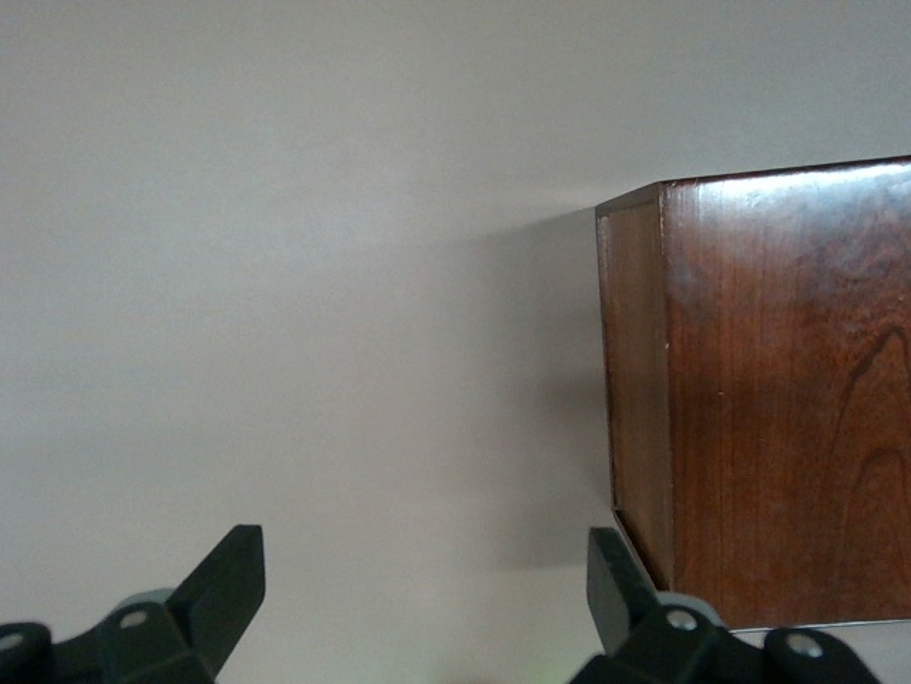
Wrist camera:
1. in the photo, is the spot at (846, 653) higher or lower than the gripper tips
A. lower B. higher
A
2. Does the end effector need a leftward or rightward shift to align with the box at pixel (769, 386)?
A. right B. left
A
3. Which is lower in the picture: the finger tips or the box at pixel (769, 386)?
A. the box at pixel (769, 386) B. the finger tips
B
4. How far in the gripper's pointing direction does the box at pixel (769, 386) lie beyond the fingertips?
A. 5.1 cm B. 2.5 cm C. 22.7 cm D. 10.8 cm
C
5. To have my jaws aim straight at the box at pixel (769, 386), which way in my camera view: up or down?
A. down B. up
B
